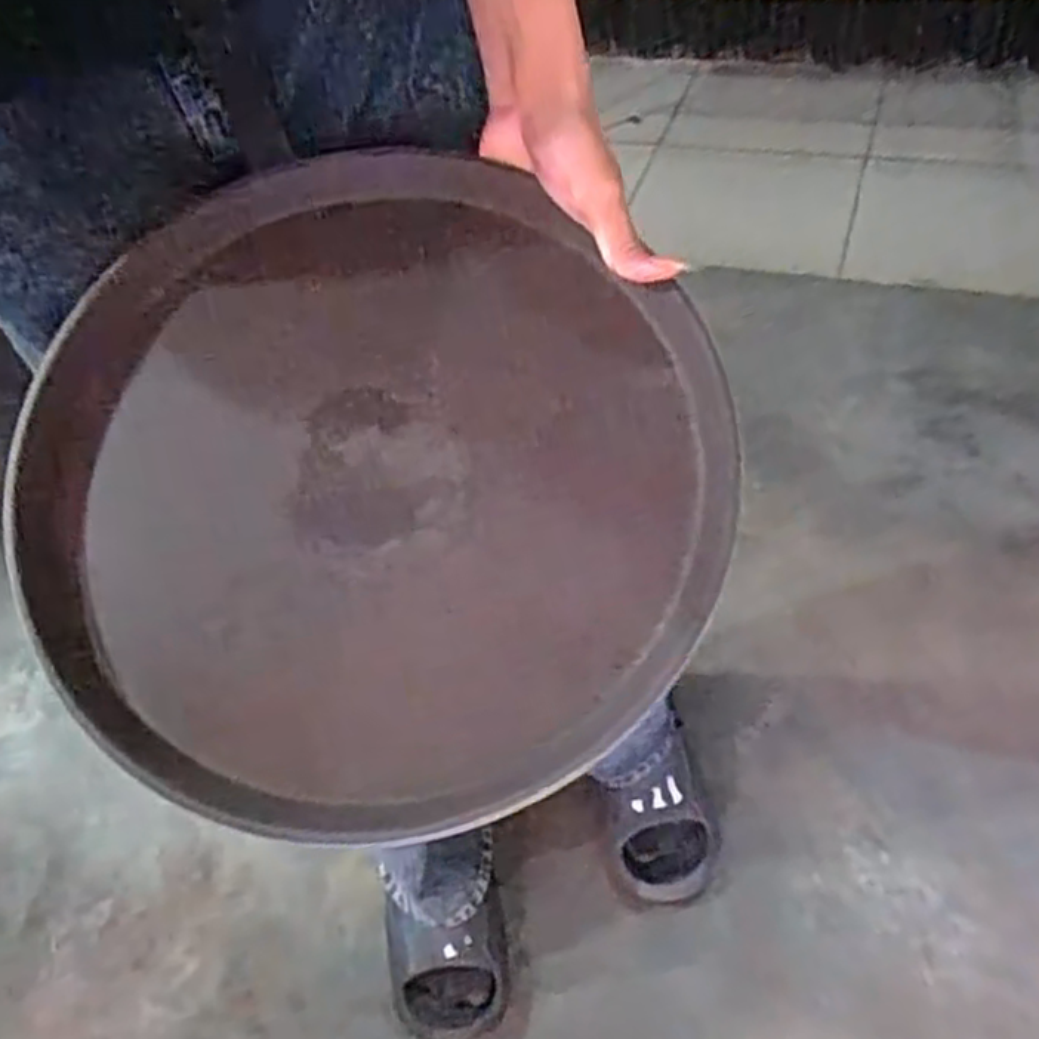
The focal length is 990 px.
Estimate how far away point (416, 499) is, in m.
0.459
